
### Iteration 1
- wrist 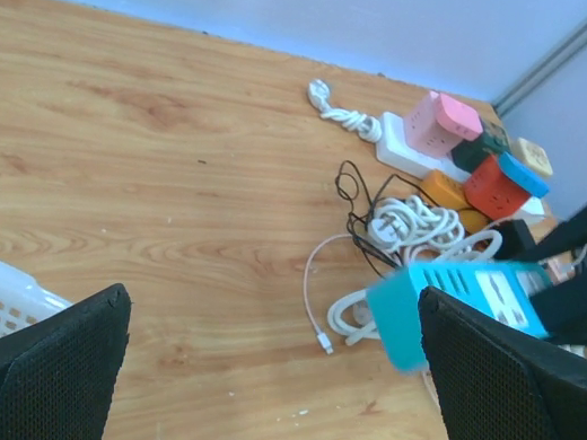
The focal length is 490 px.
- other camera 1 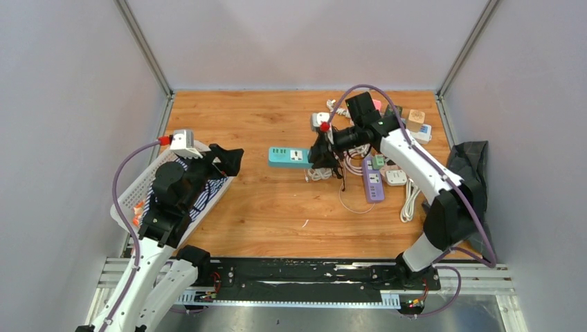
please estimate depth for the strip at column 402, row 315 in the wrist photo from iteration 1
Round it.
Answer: It's roughly 26 cm from the lens.

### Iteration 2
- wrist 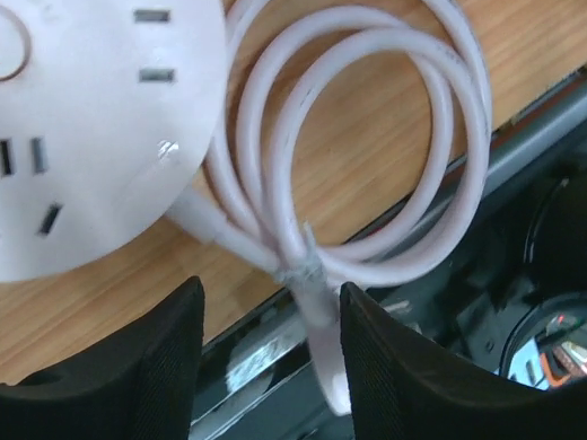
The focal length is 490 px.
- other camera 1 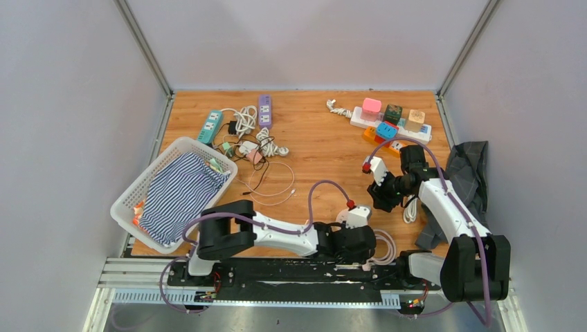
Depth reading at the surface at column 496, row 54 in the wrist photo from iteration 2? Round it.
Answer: Close to 19 cm.
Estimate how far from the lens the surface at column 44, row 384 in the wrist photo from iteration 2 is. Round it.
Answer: That's 7 cm.
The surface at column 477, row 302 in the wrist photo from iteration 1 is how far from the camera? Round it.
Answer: Depth: 26 cm.
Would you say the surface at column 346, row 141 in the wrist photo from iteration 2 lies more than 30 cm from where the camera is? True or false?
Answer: False
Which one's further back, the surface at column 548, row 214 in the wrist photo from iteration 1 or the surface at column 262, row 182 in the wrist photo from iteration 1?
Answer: the surface at column 548, row 214 in the wrist photo from iteration 1
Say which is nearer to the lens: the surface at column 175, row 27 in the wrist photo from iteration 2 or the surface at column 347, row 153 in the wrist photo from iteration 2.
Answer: The surface at column 175, row 27 in the wrist photo from iteration 2 is nearer.
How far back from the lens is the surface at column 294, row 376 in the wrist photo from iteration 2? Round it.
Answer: Its depth is about 18 cm.
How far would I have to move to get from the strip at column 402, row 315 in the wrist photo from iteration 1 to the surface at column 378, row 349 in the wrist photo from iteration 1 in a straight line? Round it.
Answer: It comes to 27 cm.
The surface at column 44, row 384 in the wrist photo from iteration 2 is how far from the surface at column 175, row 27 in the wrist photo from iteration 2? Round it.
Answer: My estimate is 8 cm.
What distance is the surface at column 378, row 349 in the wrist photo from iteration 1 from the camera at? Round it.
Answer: Estimated at 51 cm.
